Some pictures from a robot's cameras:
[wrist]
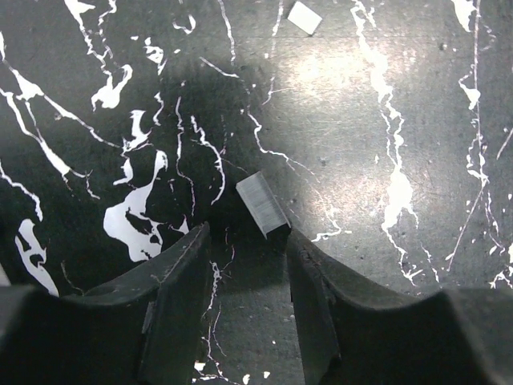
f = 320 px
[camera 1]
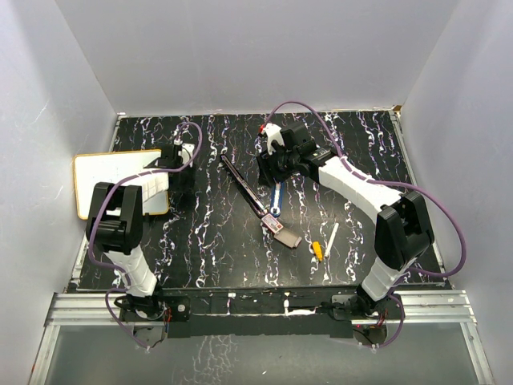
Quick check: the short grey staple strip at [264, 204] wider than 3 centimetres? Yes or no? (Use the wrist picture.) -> No
